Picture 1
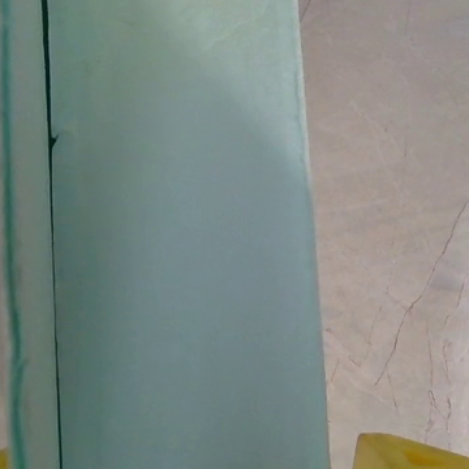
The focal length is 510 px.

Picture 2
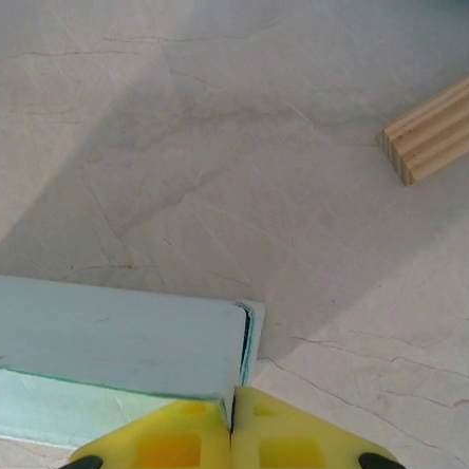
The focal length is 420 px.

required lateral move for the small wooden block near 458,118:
right
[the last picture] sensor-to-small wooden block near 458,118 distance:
18 centimeters
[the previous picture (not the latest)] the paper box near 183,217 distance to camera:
7 centimeters
